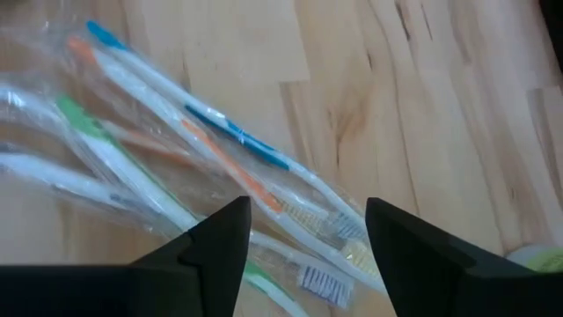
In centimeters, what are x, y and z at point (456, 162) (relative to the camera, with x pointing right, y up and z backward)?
(12.0, -0.2, -19.4)

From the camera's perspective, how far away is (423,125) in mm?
191

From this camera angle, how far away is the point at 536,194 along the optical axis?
21.0cm

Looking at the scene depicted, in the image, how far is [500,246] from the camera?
0.194 meters

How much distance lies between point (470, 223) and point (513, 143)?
0.075 m

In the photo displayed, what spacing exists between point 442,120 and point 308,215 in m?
0.118

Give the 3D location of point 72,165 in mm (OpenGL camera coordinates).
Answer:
(-97, -3, -132)

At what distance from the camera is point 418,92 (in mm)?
194

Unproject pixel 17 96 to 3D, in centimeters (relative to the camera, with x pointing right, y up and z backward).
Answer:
(-12.1, 2.9, -13.0)

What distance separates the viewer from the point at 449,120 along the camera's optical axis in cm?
19.8

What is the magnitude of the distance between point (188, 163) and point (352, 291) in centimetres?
11.4

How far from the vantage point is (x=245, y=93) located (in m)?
0.160

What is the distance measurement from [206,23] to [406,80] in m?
0.133

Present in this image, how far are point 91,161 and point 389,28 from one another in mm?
197

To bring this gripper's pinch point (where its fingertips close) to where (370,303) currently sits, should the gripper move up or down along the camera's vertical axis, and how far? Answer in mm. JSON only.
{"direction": "down", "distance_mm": 63}

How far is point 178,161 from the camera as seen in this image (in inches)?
5.71

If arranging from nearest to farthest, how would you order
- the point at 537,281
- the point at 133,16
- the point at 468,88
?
the point at 537,281 → the point at 133,16 → the point at 468,88

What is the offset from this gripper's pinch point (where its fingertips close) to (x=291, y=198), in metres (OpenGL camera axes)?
(-0.005, -0.003, -0.048)

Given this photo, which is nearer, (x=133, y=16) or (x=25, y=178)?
(x=25, y=178)

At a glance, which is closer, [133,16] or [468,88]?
[133,16]

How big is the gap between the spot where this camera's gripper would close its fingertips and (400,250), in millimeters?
38

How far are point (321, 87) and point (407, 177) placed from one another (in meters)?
0.079

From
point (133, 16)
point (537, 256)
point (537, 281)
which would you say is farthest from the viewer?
point (537, 256)

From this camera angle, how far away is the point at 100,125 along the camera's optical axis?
138 mm

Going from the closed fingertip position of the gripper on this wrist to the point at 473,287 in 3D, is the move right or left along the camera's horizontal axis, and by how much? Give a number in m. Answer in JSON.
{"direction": "right", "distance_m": 0.026}

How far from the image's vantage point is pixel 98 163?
0.443 ft
